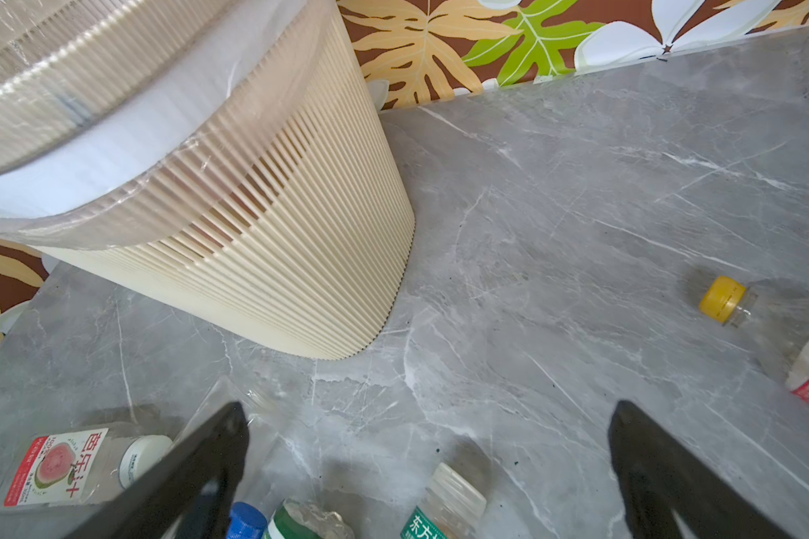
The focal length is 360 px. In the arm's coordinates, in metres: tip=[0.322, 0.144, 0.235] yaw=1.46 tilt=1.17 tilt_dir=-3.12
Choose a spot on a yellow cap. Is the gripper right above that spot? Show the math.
Yellow cap: at (725, 293)
Going straight down, the gripper lands at: (518, 495)
Offset right in the picture ~ 0.167 m
Offset up in the picture ~ 0.103 m
Picture right, in the arm's axes = (cos(yaw), sin(yaw)) = (cos(1.46), sin(1.46)) = (0.111, 0.994)
Picture up, in the arm's axes = (-sin(yaw), cos(yaw)) = (-0.994, 0.111)
Move = offset right * picture right + offset up * picture up = 0.167 * (0.111, 0.994) + 0.103 * (-0.994, 0.111) = (-0.084, 0.177) m
New position = tip + move = (0.322, 0.144) + (-0.084, 0.177) = (0.238, 0.321) m
Distance to move = sqrt((-0.084)**2 + 0.177**2) = 0.196 m
Lined up (within 0.02 m)? 0.196 >= 0.02, so no
